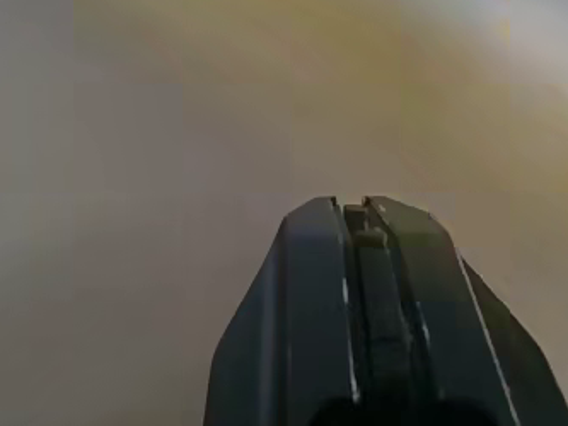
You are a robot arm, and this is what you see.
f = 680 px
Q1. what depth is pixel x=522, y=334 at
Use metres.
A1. about 0.066 m

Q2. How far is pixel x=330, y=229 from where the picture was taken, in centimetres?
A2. about 7.6 cm

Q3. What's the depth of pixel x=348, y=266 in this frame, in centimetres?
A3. about 7.1 cm

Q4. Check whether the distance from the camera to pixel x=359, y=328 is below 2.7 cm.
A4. no

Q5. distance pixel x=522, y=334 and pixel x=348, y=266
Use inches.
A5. about 0.7 in

